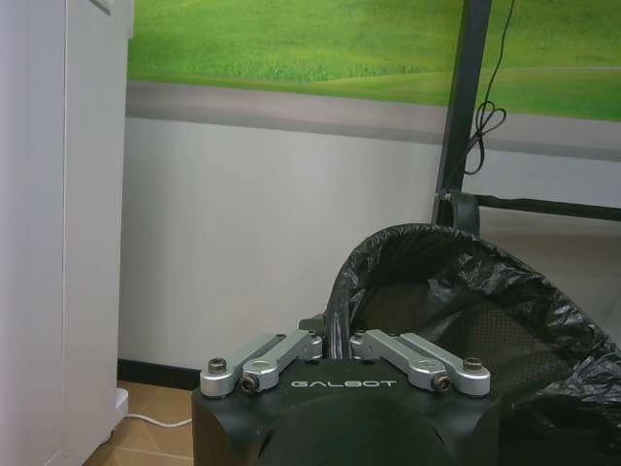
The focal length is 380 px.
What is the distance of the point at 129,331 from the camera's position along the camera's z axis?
1.007 meters

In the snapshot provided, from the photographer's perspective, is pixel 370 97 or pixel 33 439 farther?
pixel 370 97

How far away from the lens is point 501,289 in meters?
0.286

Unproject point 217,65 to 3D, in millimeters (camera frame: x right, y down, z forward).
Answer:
(-217, -405, 892)

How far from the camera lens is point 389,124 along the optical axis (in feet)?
2.895

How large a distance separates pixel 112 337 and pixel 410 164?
2.389ft

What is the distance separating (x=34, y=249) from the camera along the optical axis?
497 millimetres

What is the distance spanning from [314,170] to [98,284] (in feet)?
1.690

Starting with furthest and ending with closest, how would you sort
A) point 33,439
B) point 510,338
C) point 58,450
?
point 58,450, point 33,439, point 510,338

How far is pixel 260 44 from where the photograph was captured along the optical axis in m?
0.878

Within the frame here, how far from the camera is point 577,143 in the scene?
2.807 feet

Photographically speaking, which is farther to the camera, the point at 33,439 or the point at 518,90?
the point at 518,90

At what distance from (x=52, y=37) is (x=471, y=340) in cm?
59.6

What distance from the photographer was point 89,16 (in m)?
0.549

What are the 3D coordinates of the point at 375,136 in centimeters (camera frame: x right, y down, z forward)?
(15.3, -23.7, 88.9)

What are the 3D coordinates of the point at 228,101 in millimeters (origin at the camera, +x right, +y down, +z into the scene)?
(-194, -324, 903)

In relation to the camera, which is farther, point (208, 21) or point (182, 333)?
point (182, 333)

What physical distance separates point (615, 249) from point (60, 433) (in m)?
1.174

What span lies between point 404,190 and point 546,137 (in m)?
0.340

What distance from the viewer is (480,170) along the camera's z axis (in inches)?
34.77

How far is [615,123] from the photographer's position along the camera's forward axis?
84.4 centimetres

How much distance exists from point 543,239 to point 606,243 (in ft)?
0.470

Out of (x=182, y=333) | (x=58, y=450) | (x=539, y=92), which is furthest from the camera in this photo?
(x=182, y=333)
